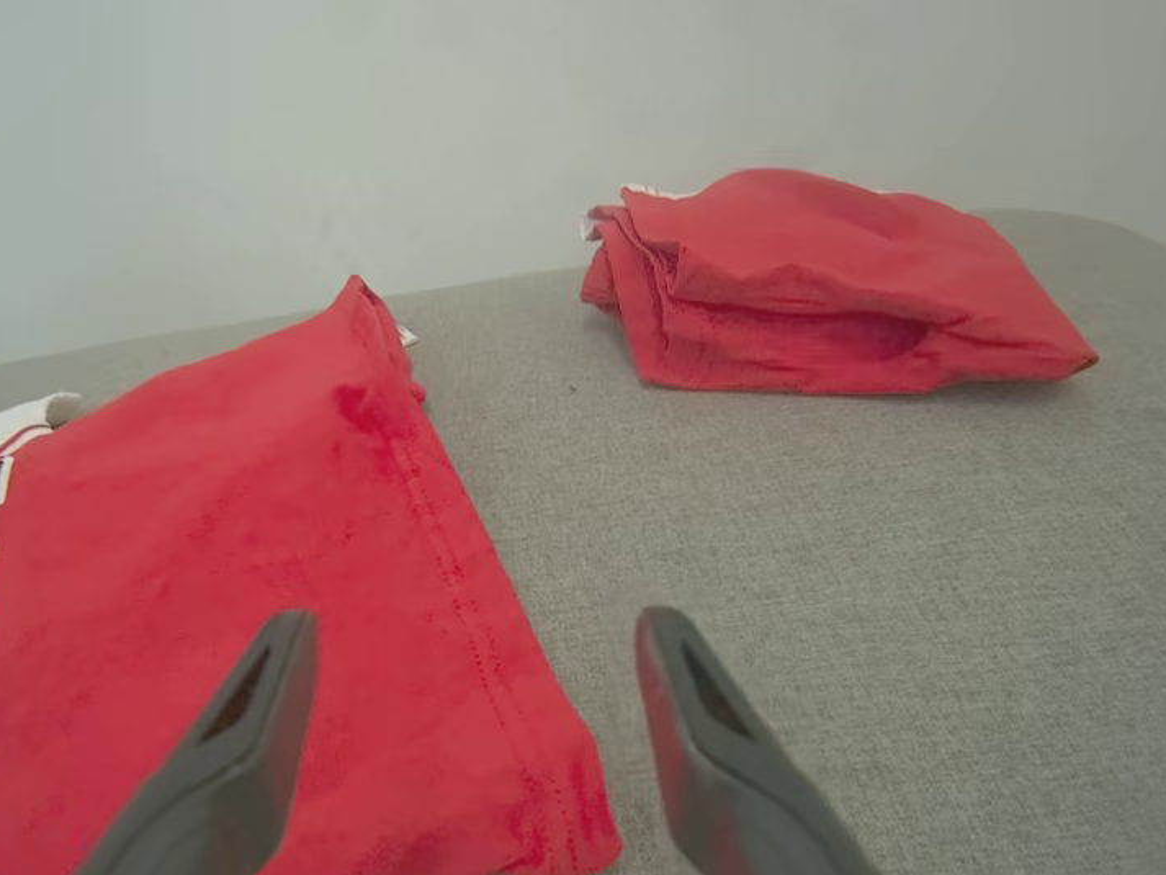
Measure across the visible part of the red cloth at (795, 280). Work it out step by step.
Actual span: about 15.7 cm
Endpoints: (588, 273), (1042, 290)
Span in pixels = sqrt((1042 - 588)^2 + (290 - 273)^2) = 454 px
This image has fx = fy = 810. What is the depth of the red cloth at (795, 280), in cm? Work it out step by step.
Distance from the camera = focal length * actual span / span in pixels = 810 * 15.7 / 454 = 28.0 cm
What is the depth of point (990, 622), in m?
0.194
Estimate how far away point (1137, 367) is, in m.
0.275
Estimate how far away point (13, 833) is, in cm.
17.7
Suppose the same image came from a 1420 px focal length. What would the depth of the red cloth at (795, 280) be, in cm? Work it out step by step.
Distance from the camera = focal length * actual span / span in pixels = 1420 * 15.7 / 454 = 49.1 cm
